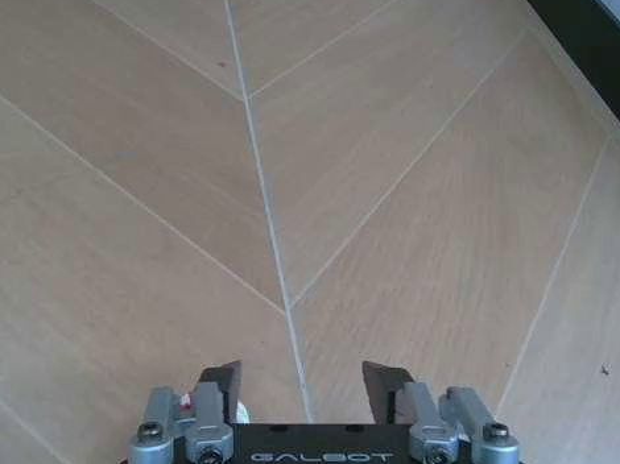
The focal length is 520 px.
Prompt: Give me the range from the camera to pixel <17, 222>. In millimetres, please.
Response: 300

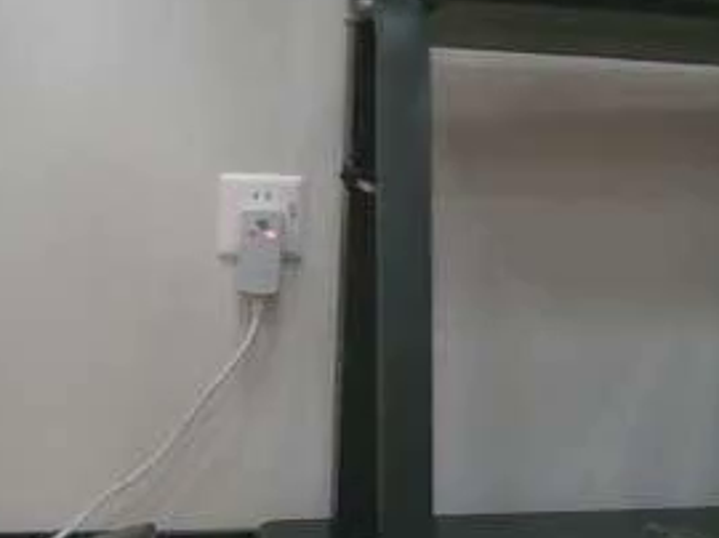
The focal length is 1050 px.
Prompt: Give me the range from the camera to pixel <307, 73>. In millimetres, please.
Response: 1050

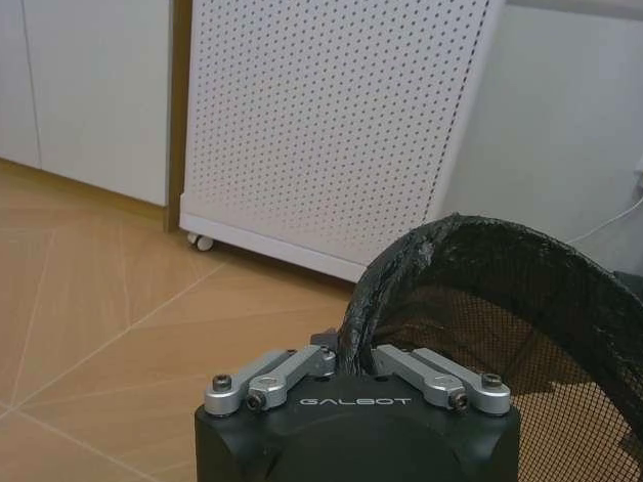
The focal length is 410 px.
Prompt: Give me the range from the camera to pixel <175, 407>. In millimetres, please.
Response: 521

